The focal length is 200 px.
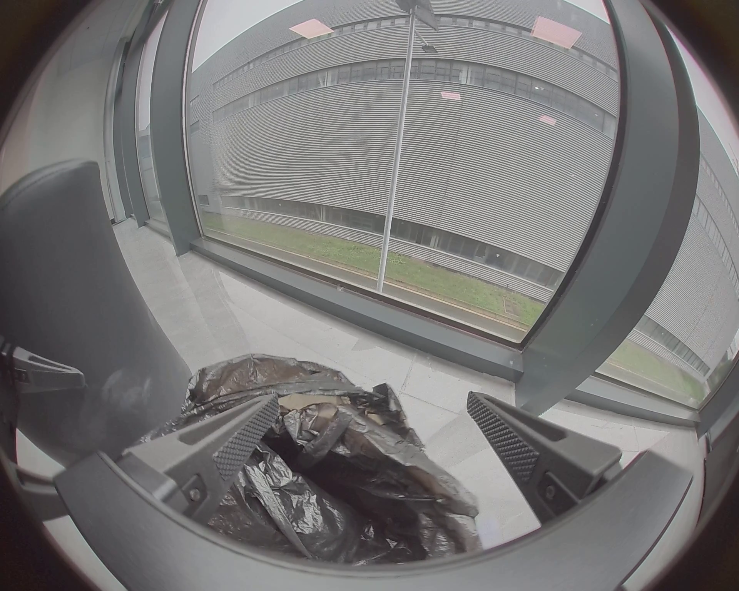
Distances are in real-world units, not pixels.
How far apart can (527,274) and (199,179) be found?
121.1 cm

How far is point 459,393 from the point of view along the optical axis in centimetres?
38.2

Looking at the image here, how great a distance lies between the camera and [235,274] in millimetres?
650

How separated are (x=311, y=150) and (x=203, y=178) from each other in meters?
0.62

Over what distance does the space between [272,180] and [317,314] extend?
41.6 cm

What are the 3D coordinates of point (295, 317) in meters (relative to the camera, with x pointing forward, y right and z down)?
(0.519, -0.201, 0.058)

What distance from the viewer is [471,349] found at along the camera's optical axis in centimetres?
42.2

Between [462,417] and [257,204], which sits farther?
[257,204]

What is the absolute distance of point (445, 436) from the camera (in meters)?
0.31

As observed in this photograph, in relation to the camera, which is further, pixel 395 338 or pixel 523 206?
pixel 395 338

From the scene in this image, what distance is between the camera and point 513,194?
296mm

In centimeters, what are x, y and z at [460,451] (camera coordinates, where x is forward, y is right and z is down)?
(28.6, 16.4, 28.0)

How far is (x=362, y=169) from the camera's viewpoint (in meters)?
0.40

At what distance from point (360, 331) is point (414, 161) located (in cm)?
40.5

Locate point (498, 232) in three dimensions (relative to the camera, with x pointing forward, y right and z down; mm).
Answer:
(346, 258, -127)

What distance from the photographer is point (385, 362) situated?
43.8 cm

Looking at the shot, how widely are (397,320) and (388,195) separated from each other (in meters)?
0.29

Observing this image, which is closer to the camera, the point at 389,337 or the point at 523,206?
the point at 523,206

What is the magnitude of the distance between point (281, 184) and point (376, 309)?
444 mm

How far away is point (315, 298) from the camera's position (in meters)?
0.54

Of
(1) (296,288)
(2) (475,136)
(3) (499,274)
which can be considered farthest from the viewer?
(1) (296,288)

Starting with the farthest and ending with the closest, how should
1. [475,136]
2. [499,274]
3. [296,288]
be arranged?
[296,288], [499,274], [475,136]

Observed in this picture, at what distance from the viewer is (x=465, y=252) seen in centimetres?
39.7
